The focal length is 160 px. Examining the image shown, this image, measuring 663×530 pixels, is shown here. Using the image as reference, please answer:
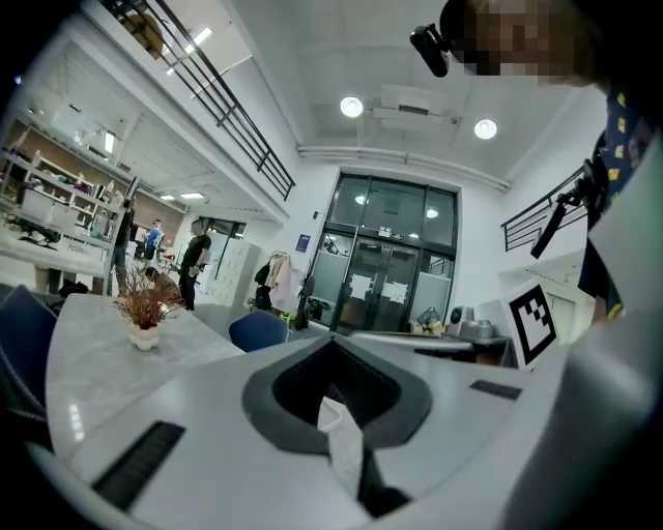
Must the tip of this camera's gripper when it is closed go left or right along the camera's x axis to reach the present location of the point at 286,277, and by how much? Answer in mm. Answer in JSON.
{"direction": "left", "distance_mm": 1008}

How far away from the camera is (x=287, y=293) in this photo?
3.47 m

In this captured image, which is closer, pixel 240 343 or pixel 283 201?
pixel 240 343

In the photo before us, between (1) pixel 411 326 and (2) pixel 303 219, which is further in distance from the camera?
(2) pixel 303 219

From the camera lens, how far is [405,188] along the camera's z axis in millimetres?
3907

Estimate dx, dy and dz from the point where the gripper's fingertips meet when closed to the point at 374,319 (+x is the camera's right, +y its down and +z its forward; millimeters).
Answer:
(996, 1277, 3326)

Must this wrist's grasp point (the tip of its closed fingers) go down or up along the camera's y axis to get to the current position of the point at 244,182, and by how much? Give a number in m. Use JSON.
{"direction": "up", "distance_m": 1.564}

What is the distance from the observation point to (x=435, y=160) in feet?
10.07

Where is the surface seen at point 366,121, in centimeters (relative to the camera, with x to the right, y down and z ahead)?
(93.3, -375.6, 328.1)

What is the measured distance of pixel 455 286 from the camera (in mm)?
2970

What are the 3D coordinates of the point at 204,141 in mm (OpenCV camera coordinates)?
(-1840, -1764, 1548)

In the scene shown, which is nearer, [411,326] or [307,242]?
[411,326]

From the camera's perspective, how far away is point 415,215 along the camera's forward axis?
3711mm

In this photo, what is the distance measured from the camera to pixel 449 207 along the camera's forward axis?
3.54m

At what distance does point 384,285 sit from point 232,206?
4903 mm

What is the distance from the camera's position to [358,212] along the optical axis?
4.06m

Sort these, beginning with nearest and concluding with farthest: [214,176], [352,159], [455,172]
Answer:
[214,176] → [455,172] → [352,159]

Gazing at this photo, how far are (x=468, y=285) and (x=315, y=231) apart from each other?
12.571 ft

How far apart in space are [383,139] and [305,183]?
264.9 cm

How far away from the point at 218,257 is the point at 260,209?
2.10 metres

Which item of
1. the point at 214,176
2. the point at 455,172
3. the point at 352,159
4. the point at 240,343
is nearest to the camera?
the point at 240,343

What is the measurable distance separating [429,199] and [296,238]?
3735 mm

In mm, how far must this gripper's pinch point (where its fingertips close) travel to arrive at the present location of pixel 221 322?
3386

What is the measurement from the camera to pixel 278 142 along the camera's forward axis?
3.24 metres

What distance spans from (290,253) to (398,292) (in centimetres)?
276.7

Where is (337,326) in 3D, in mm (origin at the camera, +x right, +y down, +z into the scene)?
(144, 1551, 3589)

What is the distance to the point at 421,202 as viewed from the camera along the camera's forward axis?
3744 mm
